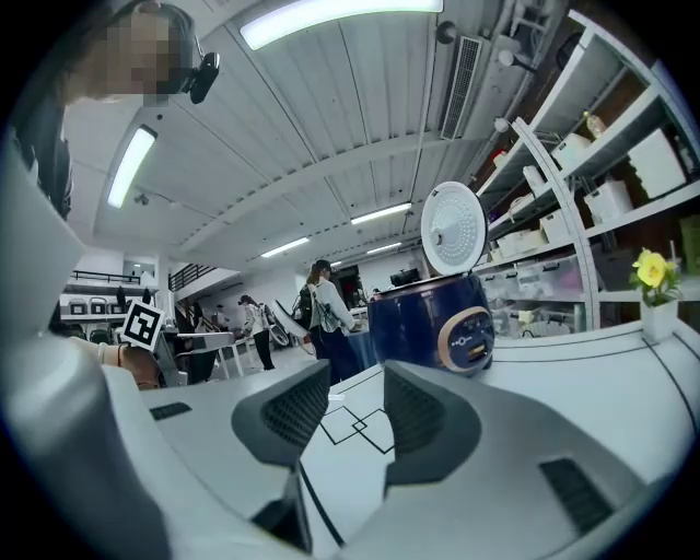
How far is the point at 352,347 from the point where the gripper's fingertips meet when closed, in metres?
1.608

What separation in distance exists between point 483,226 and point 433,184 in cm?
347.3

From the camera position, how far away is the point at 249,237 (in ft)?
10.683

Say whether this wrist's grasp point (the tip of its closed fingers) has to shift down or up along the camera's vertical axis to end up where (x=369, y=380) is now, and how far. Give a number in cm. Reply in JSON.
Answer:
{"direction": "down", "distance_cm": 21.9}

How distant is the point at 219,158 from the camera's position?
4.285 feet

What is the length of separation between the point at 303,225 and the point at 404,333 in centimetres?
370.2

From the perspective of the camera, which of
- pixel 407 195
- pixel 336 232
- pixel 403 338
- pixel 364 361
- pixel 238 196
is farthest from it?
pixel 336 232

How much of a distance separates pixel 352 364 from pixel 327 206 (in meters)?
2.755

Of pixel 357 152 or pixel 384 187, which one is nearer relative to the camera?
pixel 357 152

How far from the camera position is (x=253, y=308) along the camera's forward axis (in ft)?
9.508

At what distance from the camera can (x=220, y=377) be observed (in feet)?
7.737

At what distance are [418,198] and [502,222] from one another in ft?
7.872

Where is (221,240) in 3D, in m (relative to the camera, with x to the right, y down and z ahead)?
(-2.814, -0.874, 2.909)

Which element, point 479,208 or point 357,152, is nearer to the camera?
point 479,208

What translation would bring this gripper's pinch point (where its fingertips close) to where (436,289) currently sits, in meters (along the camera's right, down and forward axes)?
(0.153, -0.039, 0.166)

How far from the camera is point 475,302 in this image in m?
0.260

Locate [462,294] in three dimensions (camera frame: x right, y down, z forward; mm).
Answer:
(193, 24, 265)

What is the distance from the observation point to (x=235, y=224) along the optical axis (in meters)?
2.624

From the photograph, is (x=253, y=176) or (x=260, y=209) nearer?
(x=253, y=176)

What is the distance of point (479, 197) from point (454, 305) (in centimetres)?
215.6

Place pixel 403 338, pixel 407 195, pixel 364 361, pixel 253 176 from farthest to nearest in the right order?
pixel 407 195 → pixel 253 176 → pixel 364 361 → pixel 403 338

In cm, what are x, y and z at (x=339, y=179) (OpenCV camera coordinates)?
(-22.5, -160.1, 236.7)

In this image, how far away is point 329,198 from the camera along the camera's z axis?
277.6cm

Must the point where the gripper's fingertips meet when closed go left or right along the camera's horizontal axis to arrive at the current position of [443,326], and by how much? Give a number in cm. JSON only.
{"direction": "right", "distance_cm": 15.4}

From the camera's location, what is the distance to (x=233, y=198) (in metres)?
2.021

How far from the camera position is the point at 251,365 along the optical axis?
3.122 metres

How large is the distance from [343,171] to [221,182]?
1728 mm
